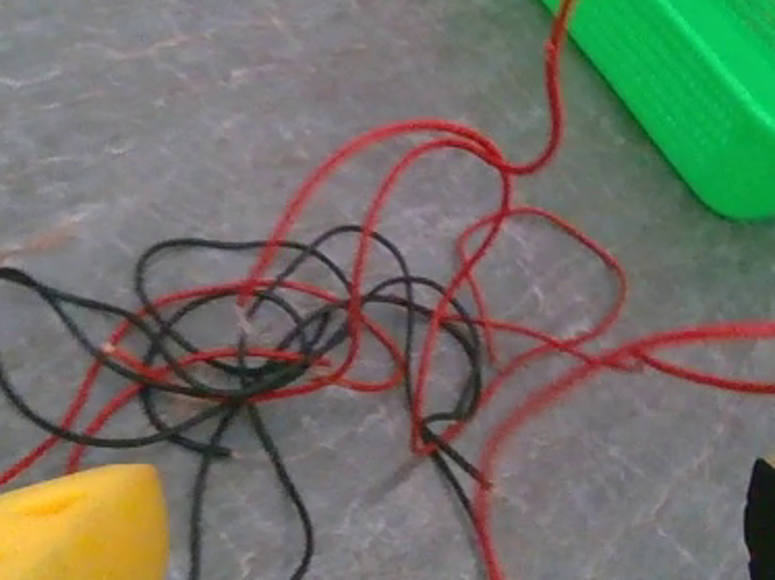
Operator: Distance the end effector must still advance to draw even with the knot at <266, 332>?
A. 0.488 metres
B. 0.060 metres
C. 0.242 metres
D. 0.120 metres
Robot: C
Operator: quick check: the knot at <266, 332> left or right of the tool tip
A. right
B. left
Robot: B
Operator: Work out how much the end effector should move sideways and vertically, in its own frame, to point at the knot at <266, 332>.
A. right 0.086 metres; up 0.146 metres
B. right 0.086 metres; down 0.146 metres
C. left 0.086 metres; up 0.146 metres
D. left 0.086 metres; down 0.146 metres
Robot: D
